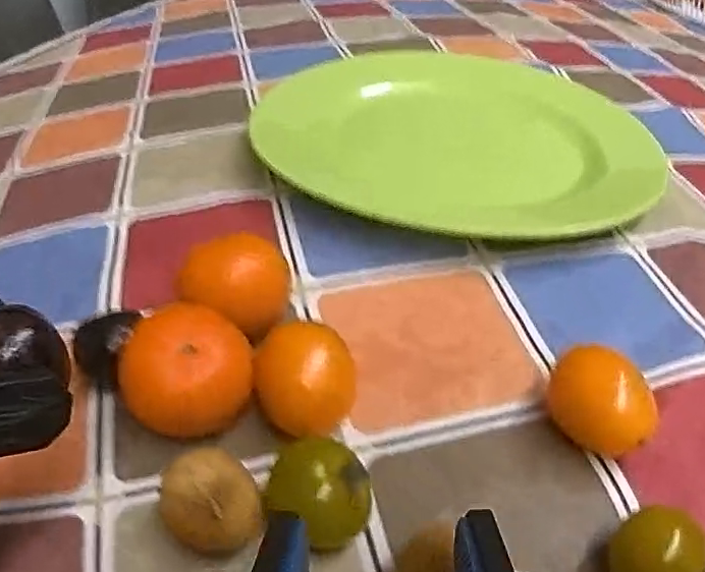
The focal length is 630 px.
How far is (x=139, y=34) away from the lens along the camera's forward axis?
0.539m

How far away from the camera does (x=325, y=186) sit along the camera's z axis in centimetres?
26.4

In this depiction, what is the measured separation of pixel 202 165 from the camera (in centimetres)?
32.0

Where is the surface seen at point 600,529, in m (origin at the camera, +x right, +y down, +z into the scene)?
(0.071, 0.068, 0.159)

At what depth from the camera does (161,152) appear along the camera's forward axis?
0.334m

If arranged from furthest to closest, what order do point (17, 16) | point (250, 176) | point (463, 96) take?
point (17, 16)
point (463, 96)
point (250, 176)

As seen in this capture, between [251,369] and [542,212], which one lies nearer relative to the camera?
[251,369]

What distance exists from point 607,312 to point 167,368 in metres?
0.165

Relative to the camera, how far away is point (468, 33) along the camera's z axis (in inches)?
20.41

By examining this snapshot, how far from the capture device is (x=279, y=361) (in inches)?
7.01

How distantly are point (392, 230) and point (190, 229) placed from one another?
89mm

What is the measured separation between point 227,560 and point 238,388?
0.049 metres

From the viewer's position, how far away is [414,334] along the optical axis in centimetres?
22.1

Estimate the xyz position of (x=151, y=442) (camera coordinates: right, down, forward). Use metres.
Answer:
(-0.063, 0.047, 0.184)

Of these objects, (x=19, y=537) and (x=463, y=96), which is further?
(x=463, y=96)

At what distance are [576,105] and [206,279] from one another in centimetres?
26.6

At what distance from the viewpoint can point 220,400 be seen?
17.2 cm

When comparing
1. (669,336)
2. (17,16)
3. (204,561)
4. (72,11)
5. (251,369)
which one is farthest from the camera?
(72,11)

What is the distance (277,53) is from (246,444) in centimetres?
36.5

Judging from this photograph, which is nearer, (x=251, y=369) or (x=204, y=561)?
(x=204, y=561)

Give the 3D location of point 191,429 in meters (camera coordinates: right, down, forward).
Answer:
(-0.047, 0.040, 0.173)

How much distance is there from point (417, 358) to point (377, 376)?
0.64 inches

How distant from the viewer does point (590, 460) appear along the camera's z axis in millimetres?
178
